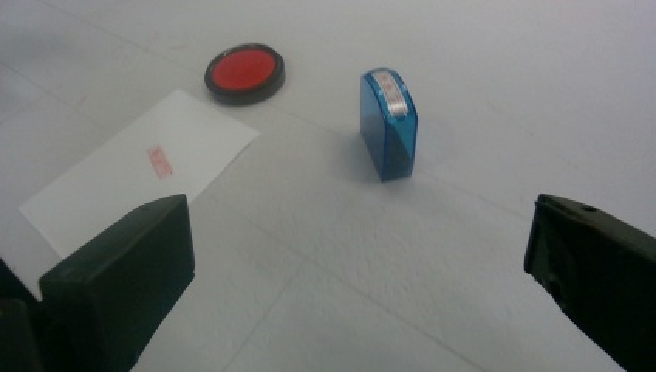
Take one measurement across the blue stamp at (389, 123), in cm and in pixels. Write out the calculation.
Real span ≈ 7.0 cm
Edges: (389, 68), (389, 180)
Span in the image = 180 - 68 = 112 px
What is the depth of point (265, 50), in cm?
29.9
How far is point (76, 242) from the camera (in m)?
0.22
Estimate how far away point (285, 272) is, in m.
0.20
